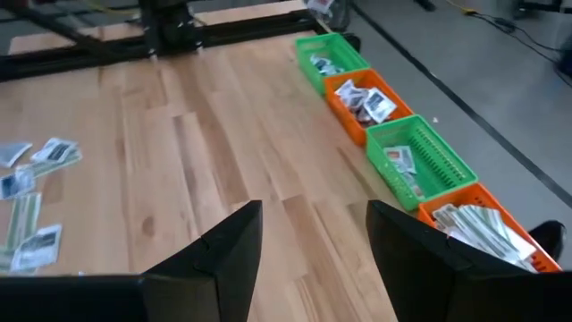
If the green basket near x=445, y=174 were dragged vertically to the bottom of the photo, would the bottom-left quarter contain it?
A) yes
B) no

B

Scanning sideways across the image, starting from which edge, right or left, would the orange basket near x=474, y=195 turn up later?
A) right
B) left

B

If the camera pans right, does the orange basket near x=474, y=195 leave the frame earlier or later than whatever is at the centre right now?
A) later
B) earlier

A

